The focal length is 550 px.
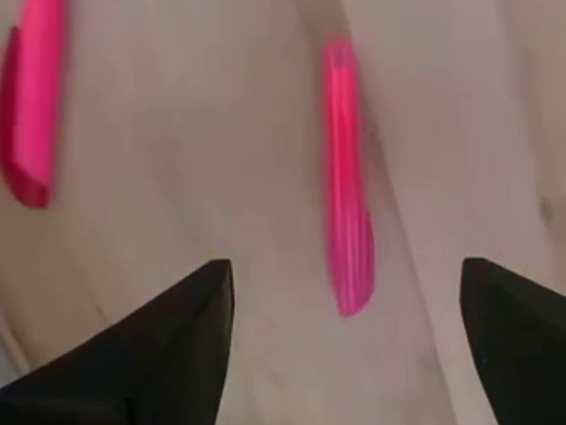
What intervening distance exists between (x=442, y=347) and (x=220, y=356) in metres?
0.12

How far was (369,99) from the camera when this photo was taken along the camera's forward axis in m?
0.17

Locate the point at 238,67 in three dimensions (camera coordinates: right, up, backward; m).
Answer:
(-0.013, 0.044, -0.167)

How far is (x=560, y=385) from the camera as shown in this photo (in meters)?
0.07

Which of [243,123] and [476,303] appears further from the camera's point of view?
[243,123]

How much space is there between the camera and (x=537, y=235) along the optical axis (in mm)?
184

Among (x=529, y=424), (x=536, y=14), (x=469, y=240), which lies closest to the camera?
(x=529, y=424)

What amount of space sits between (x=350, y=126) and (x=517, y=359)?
0.317 feet

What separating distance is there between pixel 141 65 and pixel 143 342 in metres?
0.12

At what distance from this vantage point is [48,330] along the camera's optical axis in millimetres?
191

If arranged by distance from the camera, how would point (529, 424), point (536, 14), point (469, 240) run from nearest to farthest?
point (529, 424) < point (536, 14) < point (469, 240)

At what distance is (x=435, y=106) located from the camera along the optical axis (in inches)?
6.75

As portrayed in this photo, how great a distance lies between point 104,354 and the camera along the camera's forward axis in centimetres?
6.8

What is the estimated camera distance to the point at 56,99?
0.17 meters

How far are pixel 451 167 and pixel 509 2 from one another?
0.175ft

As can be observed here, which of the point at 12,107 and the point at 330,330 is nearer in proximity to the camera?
the point at 12,107

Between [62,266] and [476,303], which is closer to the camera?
[476,303]

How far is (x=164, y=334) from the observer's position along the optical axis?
0.07 meters

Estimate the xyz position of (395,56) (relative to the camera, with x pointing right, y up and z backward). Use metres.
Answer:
(0.035, 0.048, -0.167)

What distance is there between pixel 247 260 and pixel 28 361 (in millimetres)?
84

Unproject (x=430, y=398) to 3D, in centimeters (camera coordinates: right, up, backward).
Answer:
(5.4, -6.8, -20.2)

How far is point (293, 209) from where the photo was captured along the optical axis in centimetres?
18.0

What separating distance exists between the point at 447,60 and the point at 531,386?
0.12m
